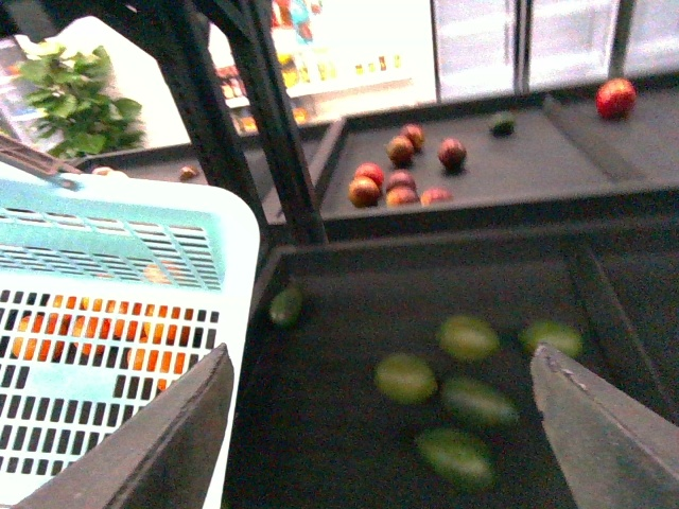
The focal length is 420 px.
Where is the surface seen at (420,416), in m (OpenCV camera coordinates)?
(0.110, 0.214, 0.575)

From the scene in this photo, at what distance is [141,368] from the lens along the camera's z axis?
0.43 metres

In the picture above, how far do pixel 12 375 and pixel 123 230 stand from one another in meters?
0.24

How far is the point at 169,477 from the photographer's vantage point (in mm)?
71

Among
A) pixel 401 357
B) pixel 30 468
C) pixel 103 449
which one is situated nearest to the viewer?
pixel 103 449

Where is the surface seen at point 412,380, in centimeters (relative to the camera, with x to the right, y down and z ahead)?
(10.0, 16.8, 58.6)

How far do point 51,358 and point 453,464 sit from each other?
452 mm

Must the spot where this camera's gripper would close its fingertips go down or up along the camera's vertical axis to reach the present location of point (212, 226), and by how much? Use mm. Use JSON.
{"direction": "up", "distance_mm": 46}

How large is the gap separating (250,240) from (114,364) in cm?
26.5

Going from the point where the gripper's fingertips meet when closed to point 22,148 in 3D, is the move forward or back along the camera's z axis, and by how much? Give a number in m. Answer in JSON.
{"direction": "forward", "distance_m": 0.154}

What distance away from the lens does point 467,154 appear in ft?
3.86

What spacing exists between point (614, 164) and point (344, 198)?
2.071 feet

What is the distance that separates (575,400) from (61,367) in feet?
1.59

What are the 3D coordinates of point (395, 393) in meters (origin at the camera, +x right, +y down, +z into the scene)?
(0.078, 0.190, 0.594)

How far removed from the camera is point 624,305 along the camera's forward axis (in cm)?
66.5

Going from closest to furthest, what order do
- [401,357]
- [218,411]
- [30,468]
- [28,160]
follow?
[218,411] < [28,160] < [30,468] < [401,357]

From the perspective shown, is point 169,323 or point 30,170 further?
point 169,323

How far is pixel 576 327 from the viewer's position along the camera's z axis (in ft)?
2.12

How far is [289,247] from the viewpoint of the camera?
902 millimetres

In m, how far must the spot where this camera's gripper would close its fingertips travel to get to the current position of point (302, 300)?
0.74

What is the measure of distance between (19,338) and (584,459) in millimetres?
525

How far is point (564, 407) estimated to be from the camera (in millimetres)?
86

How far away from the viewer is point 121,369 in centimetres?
42.9

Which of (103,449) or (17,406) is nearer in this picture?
(103,449)

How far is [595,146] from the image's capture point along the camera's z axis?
3.321 ft

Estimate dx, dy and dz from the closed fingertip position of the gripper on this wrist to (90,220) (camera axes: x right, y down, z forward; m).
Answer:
(-0.192, -0.052, 0.210)

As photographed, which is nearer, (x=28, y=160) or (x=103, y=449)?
(x=103, y=449)
